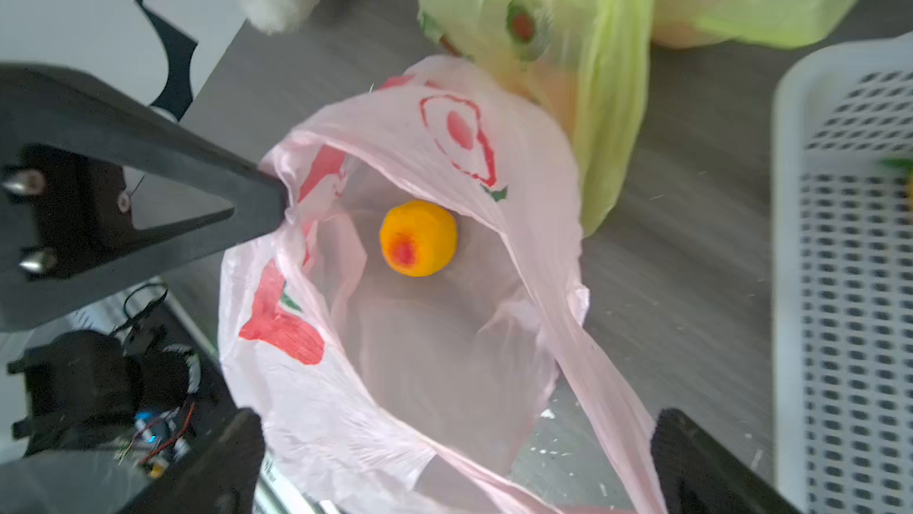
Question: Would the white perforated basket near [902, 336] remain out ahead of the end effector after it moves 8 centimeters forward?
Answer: Yes

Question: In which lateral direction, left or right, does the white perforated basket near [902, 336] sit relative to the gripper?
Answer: right

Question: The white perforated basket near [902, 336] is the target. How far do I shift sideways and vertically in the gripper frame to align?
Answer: 30.4 centimeters to the right and 11.4 centimeters down

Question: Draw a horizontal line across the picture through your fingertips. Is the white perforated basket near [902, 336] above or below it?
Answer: Above

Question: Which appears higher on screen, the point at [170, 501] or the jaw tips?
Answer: The jaw tips

